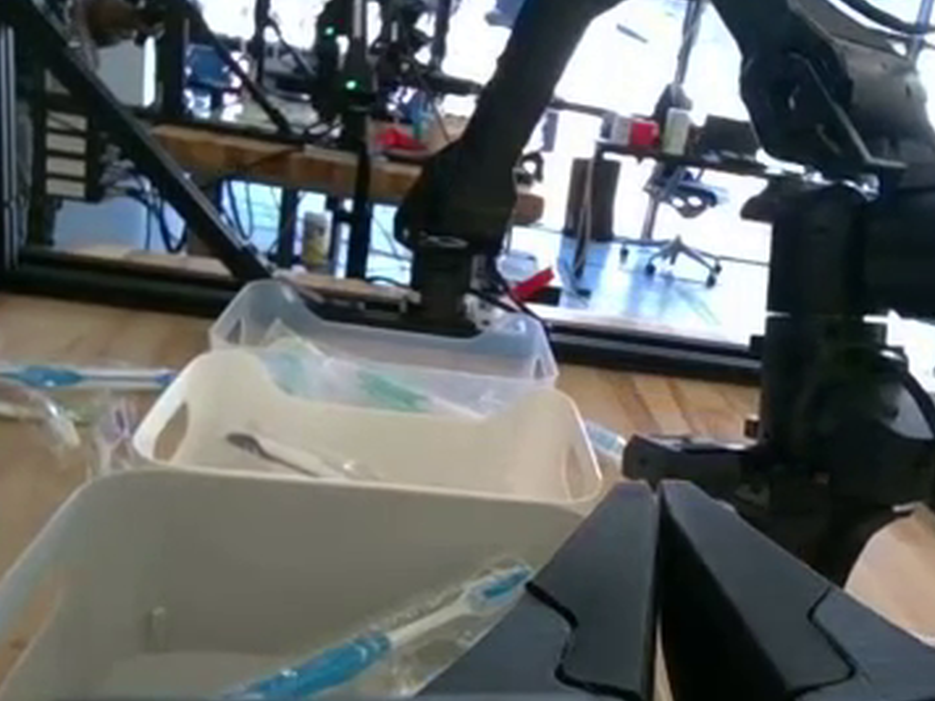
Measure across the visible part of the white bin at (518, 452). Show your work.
Physical size ≈ 20.2 cm
Edges: (154, 404), (588, 448)
Size in pixels = √((588 - 154)² + (448 - 404)²) = 436 px
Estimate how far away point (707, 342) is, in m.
0.866
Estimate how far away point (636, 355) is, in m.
0.798
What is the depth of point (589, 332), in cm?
83.0
